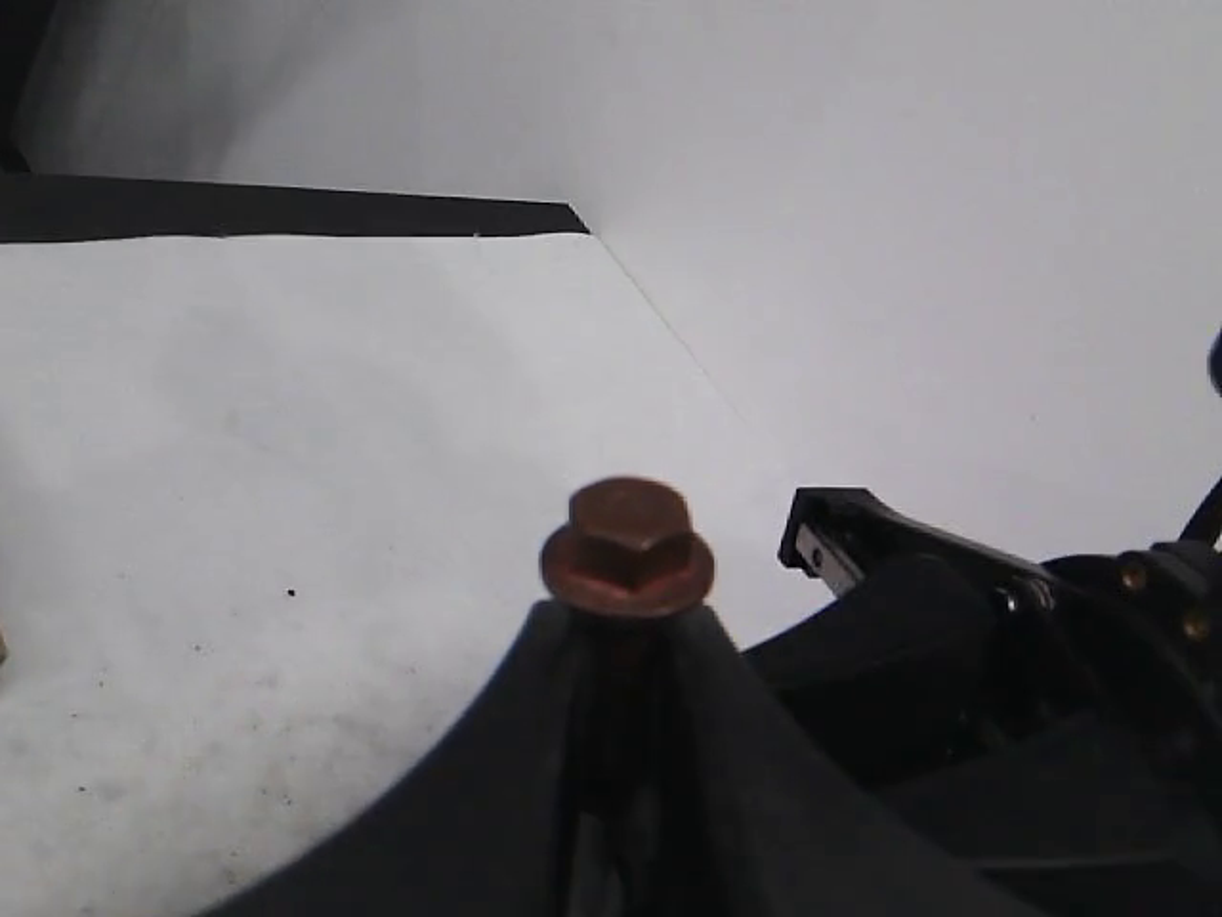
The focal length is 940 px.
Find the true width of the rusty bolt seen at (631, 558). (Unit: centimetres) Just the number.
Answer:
1.8
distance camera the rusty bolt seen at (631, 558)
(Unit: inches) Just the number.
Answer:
3.8
